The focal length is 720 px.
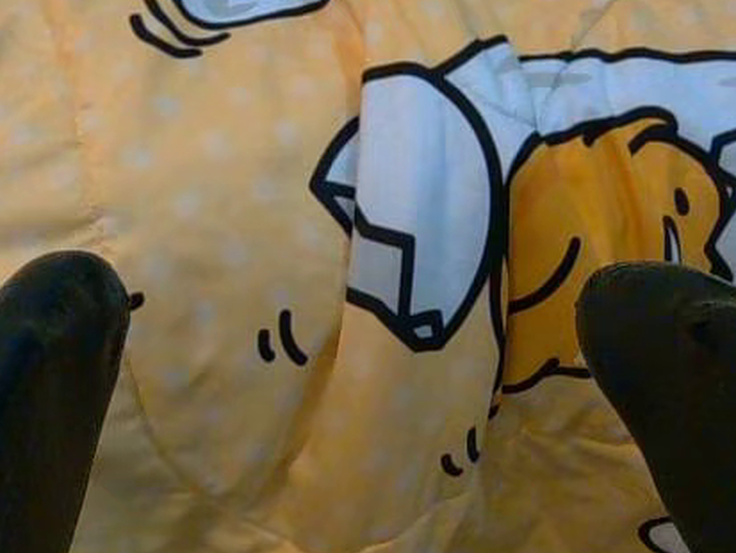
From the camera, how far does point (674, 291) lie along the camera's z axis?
8.9 centimetres

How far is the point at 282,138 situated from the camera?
28.3 cm

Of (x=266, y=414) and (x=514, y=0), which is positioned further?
(x=514, y=0)

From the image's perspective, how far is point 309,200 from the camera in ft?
0.94

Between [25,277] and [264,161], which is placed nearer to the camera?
[25,277]

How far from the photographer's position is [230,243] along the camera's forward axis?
10.87 inches

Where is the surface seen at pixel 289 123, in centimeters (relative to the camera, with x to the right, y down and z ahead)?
(-3.2, -6.1, 28.6)

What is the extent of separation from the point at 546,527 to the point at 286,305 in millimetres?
221

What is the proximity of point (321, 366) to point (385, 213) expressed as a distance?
0.07 m

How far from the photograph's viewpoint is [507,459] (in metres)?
0.37

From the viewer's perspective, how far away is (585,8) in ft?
1.18

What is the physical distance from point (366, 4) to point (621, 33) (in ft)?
0.41

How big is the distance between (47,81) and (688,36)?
0.30 meters

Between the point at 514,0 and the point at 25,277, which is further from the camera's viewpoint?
the point at 514,0

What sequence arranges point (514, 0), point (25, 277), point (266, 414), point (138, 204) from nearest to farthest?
point (25, 277) < point (138, 204) < point (266, 414) < point (514, 0)

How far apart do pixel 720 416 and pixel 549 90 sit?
0.27m

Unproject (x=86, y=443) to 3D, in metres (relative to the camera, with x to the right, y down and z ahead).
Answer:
(-0.035, 0.020, 0.088)

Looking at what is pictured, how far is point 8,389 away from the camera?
6.5cm

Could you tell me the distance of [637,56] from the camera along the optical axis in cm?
34.7

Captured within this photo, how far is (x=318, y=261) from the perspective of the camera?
11.27 inches

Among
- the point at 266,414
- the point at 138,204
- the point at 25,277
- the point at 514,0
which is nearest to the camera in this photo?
the point at 25,277

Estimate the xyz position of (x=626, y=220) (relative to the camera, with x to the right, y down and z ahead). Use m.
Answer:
(0.110, -0.024, 0.322)

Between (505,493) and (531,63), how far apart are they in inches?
8.54
